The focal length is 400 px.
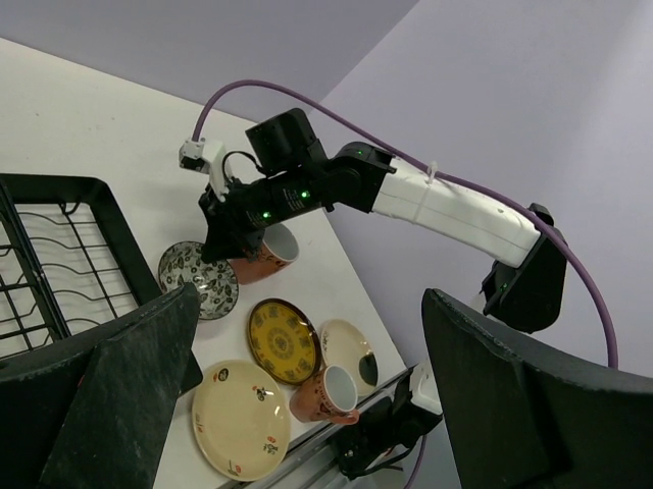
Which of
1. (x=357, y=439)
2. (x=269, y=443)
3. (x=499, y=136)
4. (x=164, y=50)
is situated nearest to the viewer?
(x=269, y=443)

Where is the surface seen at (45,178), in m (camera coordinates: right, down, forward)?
(-0.314, -0.077, 0.443)

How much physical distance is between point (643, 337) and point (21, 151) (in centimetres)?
101.9

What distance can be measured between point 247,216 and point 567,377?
1.493ft

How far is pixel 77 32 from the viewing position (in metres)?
0.632

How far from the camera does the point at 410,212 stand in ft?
1.485

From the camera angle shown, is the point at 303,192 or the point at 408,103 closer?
the point at 303,192

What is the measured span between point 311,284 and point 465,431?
0.711 meters

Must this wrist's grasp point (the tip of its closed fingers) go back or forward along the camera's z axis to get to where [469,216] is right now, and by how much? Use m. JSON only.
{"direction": "forward", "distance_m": 0.292}

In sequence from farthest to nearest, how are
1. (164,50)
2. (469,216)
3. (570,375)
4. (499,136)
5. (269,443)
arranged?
1. (499,136)
2. (164,50)
3. (269,443)
4. (469,216)
5. (570,375)

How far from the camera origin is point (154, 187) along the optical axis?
25.40 inches

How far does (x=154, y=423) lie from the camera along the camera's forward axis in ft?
0.367

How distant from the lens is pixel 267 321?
658 mm

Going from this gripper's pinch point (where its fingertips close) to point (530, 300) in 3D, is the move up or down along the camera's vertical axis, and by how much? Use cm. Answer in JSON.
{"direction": "down", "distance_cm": 4.2}

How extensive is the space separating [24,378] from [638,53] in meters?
0.954

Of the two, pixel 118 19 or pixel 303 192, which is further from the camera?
pixel 118 19

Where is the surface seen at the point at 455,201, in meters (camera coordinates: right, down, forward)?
(0.143, -0.051, 0.438)

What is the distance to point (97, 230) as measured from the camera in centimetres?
50.9

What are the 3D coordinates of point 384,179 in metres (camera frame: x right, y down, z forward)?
(0.065, -0.074, 0.441)

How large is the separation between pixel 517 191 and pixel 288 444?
64.6 centimetres

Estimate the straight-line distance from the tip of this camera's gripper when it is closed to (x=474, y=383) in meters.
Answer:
0.070

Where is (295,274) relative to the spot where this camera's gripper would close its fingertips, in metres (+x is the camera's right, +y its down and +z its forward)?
(-0.053, 0.036, 0.638)

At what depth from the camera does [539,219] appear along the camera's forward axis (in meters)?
0.435

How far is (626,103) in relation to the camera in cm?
71.3

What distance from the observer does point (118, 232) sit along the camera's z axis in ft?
1.620

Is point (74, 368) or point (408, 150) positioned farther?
point (408, 150)

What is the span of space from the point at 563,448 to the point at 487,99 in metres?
0.906
